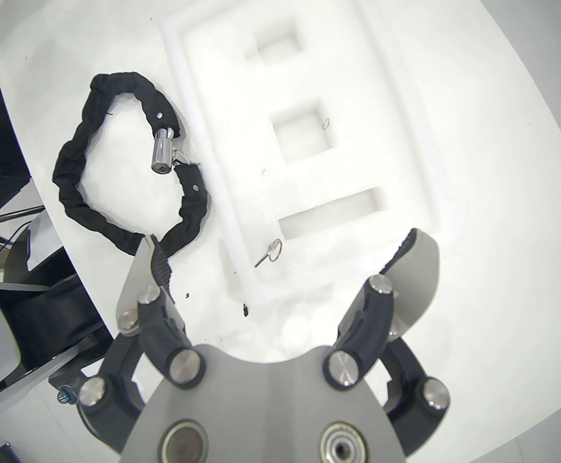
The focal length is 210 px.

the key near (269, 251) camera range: 208 millimetres
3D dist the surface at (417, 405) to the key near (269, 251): 158 millimetres
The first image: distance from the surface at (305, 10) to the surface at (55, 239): 738 millimetres
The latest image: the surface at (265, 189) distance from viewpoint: 209 millimetres
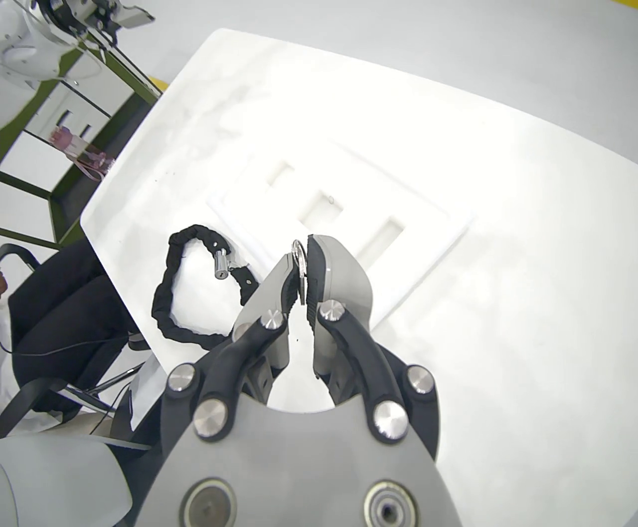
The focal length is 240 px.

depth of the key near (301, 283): 121 millimetres
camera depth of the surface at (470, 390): 239 millimetres
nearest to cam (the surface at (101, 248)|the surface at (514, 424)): The surface at (514, 424)
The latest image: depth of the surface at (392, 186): 287 millimetres
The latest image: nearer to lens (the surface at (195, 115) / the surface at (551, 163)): The surface at (551, 163)
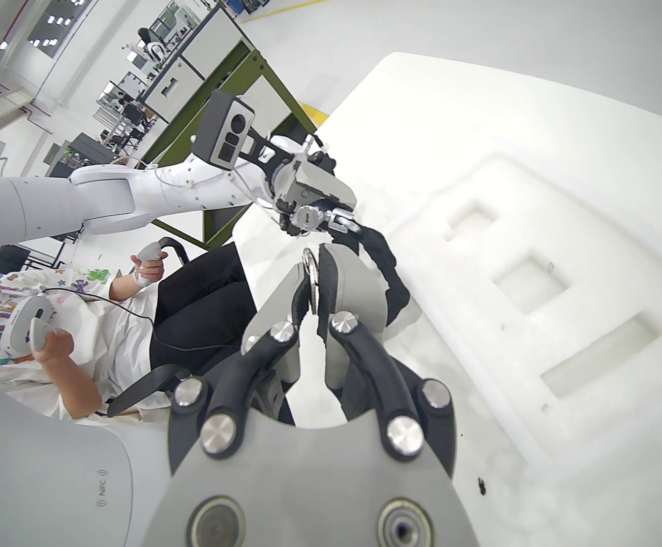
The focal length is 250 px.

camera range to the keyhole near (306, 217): 235 millimetres
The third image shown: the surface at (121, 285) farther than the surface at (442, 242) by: 453 millimetres
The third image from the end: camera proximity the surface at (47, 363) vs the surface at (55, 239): The surface at (47, 363)
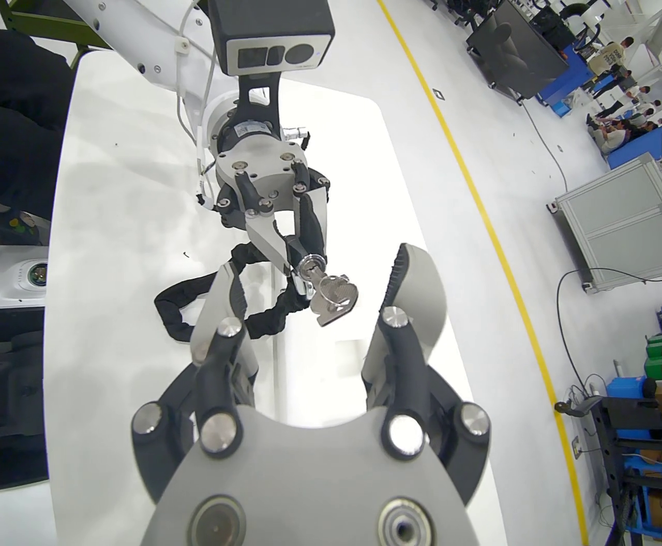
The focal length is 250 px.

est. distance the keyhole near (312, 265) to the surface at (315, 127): 452 millimetres
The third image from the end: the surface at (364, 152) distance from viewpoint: 315 millimetres
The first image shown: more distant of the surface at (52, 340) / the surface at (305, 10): The surface at (52, 340)
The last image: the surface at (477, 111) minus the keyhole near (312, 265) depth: 2265 millimetres
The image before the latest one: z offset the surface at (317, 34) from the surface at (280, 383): 2765 millimetres
